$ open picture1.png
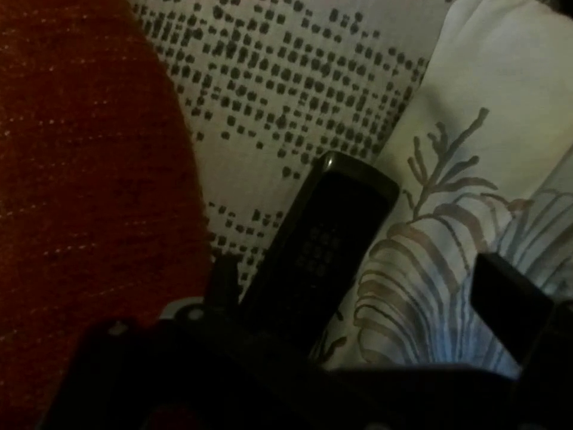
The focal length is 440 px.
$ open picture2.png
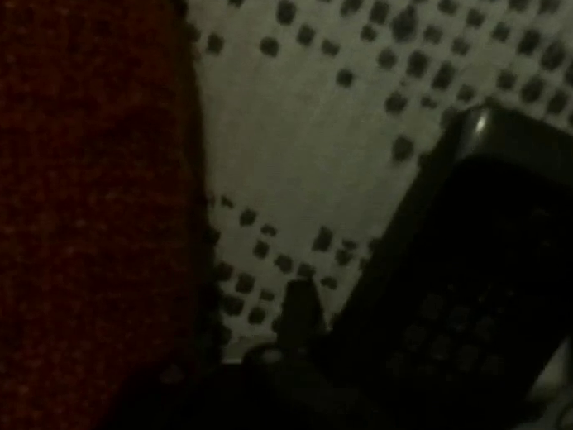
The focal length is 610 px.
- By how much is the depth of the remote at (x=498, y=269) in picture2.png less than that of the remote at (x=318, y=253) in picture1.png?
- 12.4 cm
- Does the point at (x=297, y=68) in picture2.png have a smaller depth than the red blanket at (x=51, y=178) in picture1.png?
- Yes
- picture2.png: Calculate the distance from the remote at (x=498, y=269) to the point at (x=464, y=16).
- 6.0 cm
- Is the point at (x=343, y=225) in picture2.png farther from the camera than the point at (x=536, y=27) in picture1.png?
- No
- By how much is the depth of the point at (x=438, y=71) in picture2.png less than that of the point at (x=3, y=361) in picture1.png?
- 2.2 cm
